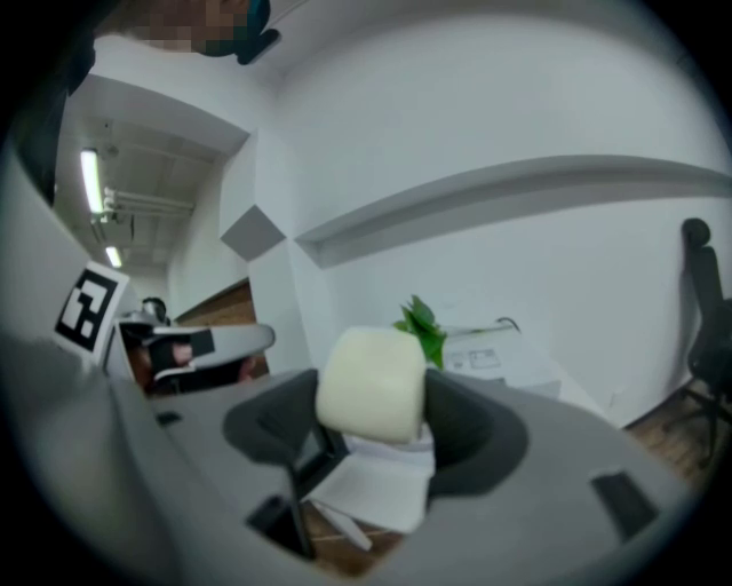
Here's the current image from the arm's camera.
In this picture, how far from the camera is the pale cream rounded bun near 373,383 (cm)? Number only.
7.8
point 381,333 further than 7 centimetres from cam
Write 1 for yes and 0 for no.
1
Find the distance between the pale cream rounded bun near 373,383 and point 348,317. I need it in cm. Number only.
76.4
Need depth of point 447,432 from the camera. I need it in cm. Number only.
6.2
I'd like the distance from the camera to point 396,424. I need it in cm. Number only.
7.0
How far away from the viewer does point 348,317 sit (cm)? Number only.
82.9
